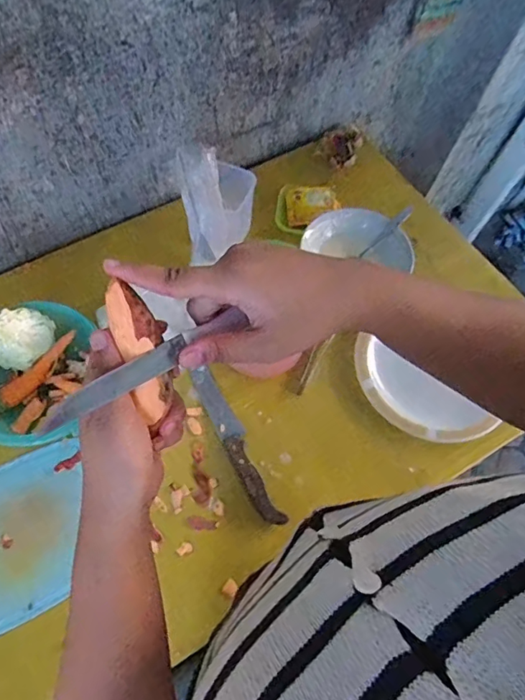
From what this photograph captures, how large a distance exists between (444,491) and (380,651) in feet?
0.35

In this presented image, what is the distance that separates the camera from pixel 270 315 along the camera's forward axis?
331 millimetres

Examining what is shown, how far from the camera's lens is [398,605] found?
236 mm

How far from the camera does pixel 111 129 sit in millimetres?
702

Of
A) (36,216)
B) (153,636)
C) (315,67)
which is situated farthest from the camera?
(315,67)

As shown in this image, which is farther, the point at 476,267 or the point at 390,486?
the point at 476,267

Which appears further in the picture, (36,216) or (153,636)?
(36,216)

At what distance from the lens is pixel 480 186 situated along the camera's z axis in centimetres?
134.4

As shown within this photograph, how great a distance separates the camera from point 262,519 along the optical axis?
63.7 centimetres

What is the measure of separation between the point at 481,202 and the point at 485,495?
1.29 m

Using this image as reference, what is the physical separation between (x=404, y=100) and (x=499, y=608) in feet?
3.40

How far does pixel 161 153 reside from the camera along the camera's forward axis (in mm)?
785

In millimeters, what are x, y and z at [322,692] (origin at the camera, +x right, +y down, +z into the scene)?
(25, 147, 219)

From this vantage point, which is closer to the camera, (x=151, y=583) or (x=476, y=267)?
(x=151, y=583)

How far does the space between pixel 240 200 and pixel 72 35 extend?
11.84 inches

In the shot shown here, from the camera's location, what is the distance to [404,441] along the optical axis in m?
0.70

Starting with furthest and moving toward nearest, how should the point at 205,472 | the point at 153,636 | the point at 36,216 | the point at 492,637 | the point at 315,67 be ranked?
1. the point at 315,67
2. the point at 36,216
3. the point at 205,472
4. the point at 153,636
5. the point at 492,637

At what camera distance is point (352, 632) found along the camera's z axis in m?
0.23

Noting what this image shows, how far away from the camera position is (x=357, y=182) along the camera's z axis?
2.960 feet

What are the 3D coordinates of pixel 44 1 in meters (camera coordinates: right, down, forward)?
(-0.227, -0.362, 0.532)

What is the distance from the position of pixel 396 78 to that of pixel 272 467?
2.482ft

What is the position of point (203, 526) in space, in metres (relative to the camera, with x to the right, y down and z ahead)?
(-0.074, 0.220, 0.633)

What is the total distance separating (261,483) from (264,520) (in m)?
0.04
